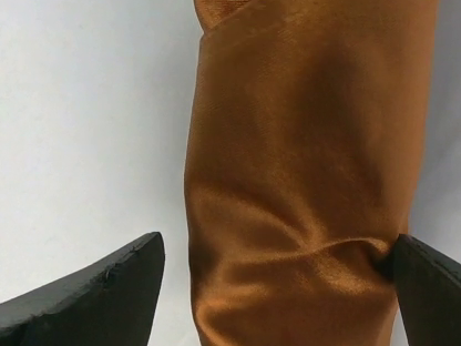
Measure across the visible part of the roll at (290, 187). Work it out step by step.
True span ≈ 7.2 cm
Edges: (184, 183), (413, 192)
Span in pixels = √((413 − 184)² + (192 − 183)²) = 229 px
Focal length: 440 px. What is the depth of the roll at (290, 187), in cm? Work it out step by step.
Distance from the camera = focal length × true span / span in pixels = 440 × 7.2 / 229 = 13.8 cm
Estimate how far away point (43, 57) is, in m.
0.156
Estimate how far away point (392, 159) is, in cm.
12.8
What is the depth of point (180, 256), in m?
0.184
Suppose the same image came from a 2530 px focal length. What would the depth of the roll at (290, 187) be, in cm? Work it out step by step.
Distance from the camera = focal length × true span / span in pixels = 2530 × 7.2 / 229 = 79.5 cm
